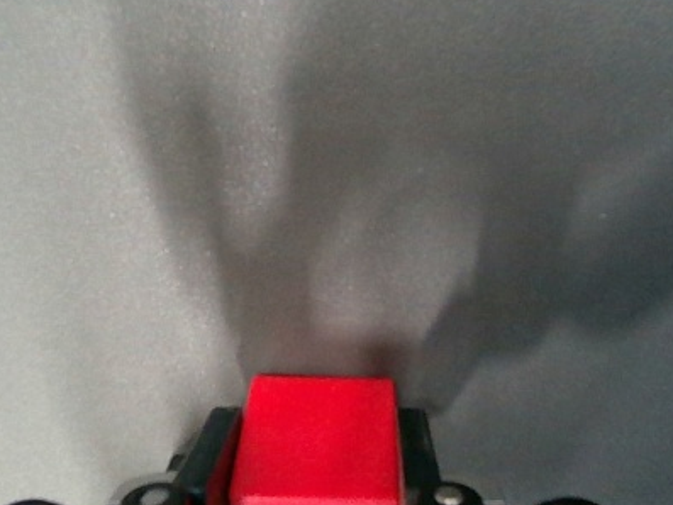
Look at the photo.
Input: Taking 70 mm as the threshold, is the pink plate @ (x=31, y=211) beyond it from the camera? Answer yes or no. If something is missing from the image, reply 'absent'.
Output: absent
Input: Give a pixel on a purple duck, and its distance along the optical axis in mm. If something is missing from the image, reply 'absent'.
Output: absent
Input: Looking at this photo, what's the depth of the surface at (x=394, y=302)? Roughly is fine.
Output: 148 mm
